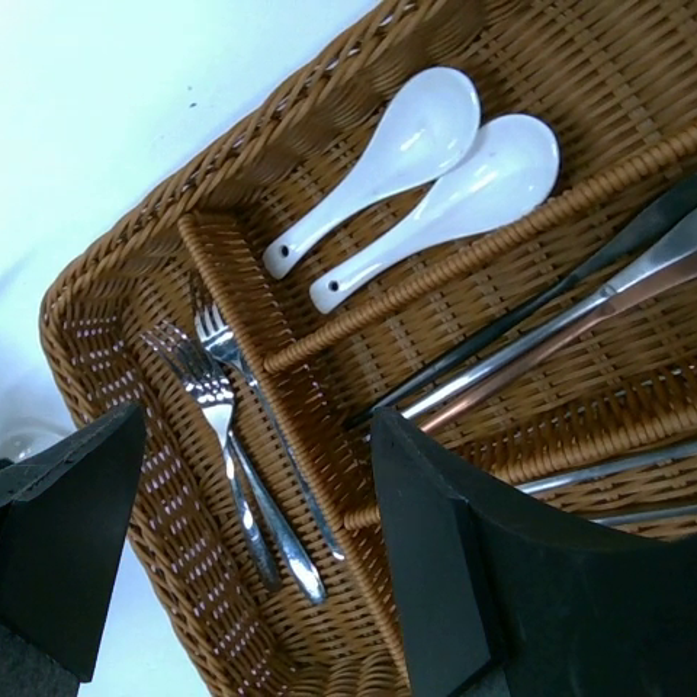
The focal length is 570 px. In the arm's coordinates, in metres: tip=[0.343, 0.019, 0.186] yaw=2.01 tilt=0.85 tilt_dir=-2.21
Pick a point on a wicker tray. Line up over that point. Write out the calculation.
Wicker tray: at (628, 76)
Spot straight below the gripper: (419, 339)
Error right in the image ≈ 0.083 m
Error up in the image ≈ 0.117 m
Image right, in the arm's axes = (cos(yaw), sin(yaw)) = (cos(2.01), sin(2.01)) = (-0.425, 0.905)
Image up, in the arm's axes = (-sin(yaw), cos(yaw)) = (-0.905, -0.425)
Move = error right × image right + error up × image up = 0.083 × (-0.425, 0.905) + 0.117 × (-0.905, -0.425) = (-0.141, 0.025) m
New position = tip + move = (0.343, 0.019) + (-0.141, 0.025) = (0.202, 0.044) m
Distance to move = √((-0.141)² + 0.025²) = 0.143 m
Already lined up (within 0.02 m)? 0.143 ≥ 0.02, so no
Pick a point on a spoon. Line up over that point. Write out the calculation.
Spoon: at (427, 129)
Spot straight below the gripper: (419, 339)
Error right in the image ≈ 0.007 m
Error up in the image ≈ 0.098 m
Image right, in the arm's axes = (cos(yaw), sin(yaw)) = (cos(2.01), sin(2.01)) = (-0.425, 0.905)
Image up, in the arm's axes = (-sin(yaw), cos(yaw)) = (-0.905, -0.425)
Move = error right × image right + error up × image up = 0.007 × (-0.425, 0.905) + 0.098 × (-0.905, -0.425) = (-0.092, -0.035) m
New position = tip + move = (0.343, 0.019) + (-0.092, -0.035) = (0.251, -0.016) m
Distance to move = √((-0.092)² + (-0.035)²) = 0.098 m
Already lined up (within 0.02 m)? 0.098 ≥ 0.02, so no
